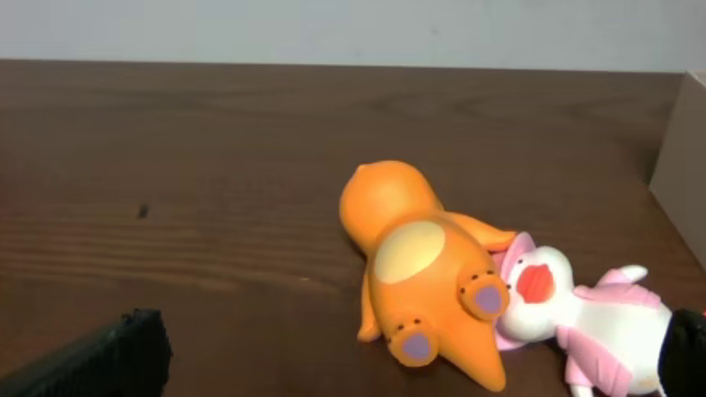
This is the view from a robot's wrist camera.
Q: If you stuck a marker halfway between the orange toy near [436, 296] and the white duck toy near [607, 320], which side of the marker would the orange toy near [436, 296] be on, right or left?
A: left
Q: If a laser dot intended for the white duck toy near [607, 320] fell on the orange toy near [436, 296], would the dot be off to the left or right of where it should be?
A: left
